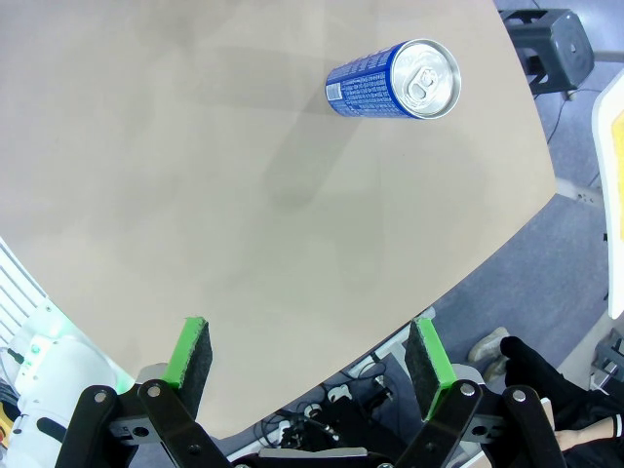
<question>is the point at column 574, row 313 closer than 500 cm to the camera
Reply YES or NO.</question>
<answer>YES</answer>
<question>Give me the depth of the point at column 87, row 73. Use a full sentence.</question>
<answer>In this image, the depth of the point at column 87, row 73 is roughly 24.3 cm.</answer>
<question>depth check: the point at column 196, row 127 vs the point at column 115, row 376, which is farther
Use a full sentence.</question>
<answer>Of the pair the point at column 196, row 127 and the point at column 115, row 376, the one farther out is the point at column 115, row 376.</answer>
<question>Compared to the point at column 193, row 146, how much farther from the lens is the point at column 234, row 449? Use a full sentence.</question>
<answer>The front-to-back separation from the point at column 193, row 146 back to the point at column 234, row 449 is 127.7 cm.</answer>
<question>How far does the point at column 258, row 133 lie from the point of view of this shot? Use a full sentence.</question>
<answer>The point at column 258, row 133 appears at a camera distance of 30.5 cm.</answer>
